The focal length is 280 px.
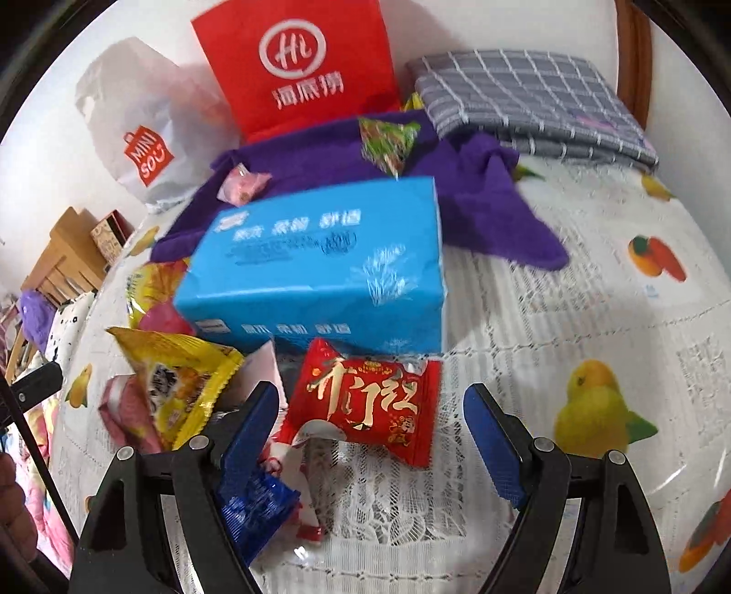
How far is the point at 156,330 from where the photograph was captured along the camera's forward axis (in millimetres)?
152

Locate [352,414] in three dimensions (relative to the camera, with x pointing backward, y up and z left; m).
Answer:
(-0.116, -0.045, 0.008)

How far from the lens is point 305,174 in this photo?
29.2cm

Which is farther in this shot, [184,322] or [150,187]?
[150,187]

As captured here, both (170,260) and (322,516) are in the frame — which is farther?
(170,260)

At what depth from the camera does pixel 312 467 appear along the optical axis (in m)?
0.13

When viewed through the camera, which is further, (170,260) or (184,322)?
(170,260)

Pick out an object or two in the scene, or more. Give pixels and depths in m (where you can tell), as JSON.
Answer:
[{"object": "blue plastic-wrapped tissue pack", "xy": [320, 270], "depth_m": 0.121}, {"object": "fruit-printed lace bedcover", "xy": [594, 320]}, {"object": "yellow crinkled snack bag", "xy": [176, 379], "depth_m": 0.115}]

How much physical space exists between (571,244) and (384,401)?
0.592 ft

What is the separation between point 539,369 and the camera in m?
0.13

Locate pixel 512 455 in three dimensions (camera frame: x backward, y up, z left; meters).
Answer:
(-0.065, -0.041, -0.040)

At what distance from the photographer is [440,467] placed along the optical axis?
0.12 meters

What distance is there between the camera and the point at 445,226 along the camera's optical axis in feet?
0.59

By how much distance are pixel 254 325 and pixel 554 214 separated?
0.24m

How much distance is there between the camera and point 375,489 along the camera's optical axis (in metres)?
0.12

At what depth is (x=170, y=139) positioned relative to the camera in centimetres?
27.0

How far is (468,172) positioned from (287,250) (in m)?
0.19

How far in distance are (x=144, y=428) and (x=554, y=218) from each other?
31.8 cm
